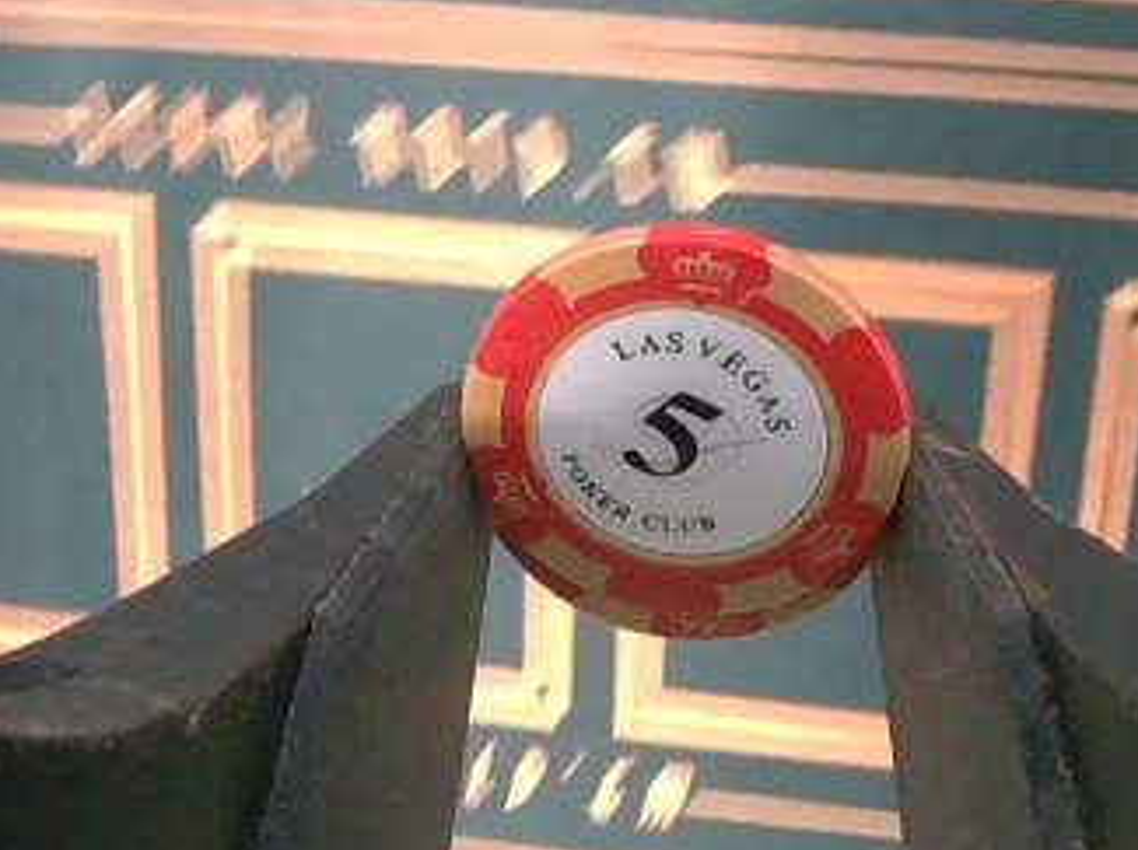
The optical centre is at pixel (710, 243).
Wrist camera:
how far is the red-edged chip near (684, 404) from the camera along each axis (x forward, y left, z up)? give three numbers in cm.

(12.1, 0.2, -1.4)

